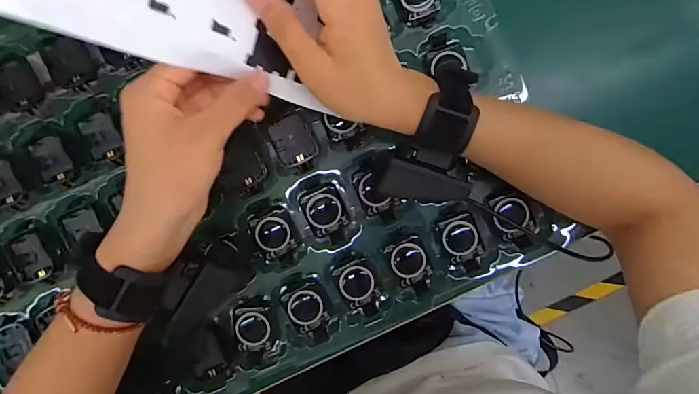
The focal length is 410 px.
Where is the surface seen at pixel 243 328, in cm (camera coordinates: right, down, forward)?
(-8.7, 10.9, 34.3)

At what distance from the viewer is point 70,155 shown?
1.088 feet

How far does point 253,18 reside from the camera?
0.795ft

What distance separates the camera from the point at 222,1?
23.4cm

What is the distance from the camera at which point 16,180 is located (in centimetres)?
33.6

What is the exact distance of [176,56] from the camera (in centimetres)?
23.4

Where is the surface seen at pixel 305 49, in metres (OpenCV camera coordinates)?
(-0.025, -0.084, 0.235)

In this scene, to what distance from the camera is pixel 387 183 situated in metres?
0.333

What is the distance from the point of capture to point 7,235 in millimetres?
337

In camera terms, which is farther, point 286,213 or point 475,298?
point 475,298

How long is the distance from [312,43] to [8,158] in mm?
278

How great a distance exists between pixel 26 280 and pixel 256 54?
27.4 cm

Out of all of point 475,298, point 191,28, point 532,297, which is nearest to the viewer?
point 191,28

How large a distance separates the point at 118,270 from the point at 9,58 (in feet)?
0.743

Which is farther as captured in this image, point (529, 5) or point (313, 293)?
point (529, 5)

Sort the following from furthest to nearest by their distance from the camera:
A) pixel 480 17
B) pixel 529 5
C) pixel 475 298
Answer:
pixel 475 298, pixel 529 5, pixel 480 17

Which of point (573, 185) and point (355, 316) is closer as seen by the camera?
point (573, 185)

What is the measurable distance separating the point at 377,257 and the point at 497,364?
21.3cm

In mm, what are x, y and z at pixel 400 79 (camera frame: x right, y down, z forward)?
(33, -74, 261)

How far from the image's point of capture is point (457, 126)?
0.882ft

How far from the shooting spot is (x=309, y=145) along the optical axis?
0.336 m

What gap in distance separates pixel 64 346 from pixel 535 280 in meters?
1.037

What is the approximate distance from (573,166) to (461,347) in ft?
0.817
